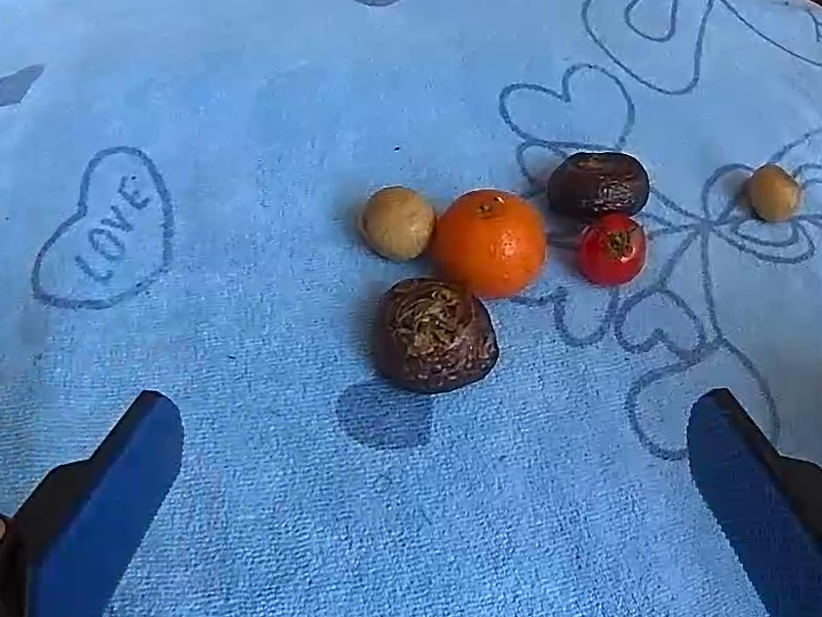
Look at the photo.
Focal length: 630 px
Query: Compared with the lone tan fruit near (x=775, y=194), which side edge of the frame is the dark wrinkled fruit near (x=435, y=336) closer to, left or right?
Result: left
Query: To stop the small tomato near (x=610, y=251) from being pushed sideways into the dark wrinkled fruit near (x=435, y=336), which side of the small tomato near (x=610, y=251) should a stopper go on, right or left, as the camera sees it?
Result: left
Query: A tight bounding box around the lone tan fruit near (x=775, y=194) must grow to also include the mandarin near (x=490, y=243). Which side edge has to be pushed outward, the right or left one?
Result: left
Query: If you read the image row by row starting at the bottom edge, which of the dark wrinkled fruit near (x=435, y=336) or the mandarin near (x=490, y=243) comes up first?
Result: the dark wrinkled fruit
